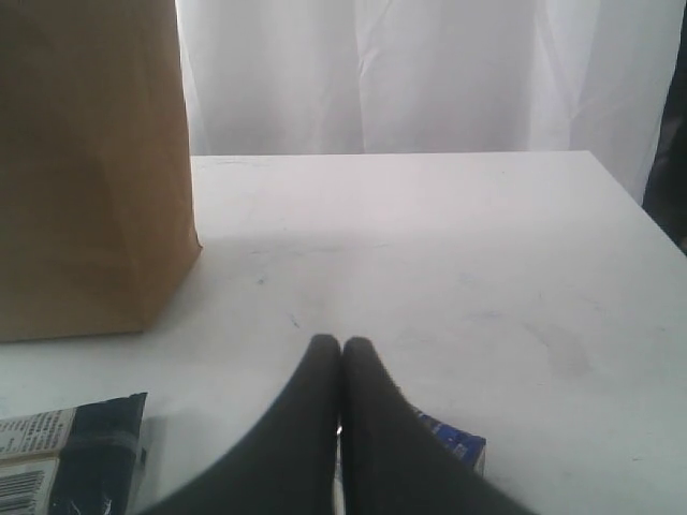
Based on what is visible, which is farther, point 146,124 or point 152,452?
point 146,124

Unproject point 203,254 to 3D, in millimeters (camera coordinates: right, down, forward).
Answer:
(-138, 21, 525)

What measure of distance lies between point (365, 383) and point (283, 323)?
0.334 meters

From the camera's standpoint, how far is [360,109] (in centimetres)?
75.7

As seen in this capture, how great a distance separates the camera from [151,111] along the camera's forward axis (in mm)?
399

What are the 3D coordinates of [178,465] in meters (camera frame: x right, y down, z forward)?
(-0.096, 0.135, 0.312)

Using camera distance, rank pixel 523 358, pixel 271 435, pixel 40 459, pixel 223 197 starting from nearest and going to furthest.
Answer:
pixel 271 435 → pixel 40 459 → pixel 523 358 → pixel 223 197

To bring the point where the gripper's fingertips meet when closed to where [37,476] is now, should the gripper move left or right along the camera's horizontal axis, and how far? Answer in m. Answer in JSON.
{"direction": "left", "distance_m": 0.162}

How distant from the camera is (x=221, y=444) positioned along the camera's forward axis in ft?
1.058

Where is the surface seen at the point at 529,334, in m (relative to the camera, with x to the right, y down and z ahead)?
(0.137, 0.073, 0.388)

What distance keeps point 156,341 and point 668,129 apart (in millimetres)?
687

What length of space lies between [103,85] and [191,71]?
0.459m

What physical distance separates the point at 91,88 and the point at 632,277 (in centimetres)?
42.6

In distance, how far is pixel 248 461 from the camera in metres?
0.069

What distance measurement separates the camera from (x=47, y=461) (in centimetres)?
29.3

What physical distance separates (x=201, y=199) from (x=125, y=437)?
1.241 feet

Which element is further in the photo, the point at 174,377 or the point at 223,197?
the point at 223,197

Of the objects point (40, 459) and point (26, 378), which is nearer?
point (40, 459)

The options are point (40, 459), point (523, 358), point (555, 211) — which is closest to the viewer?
point (40, 459)

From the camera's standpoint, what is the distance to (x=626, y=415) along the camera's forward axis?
319 mm

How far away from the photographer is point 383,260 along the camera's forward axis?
492mm

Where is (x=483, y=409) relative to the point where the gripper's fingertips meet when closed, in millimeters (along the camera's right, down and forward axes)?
(88, 77, 211)

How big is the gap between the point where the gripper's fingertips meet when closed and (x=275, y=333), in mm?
299

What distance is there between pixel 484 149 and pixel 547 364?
45.5cm

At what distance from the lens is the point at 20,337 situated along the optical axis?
0.413 m

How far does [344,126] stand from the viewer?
77.1cm

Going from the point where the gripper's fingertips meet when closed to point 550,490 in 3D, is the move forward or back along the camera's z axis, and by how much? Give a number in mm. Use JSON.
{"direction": "forward", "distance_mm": 160}
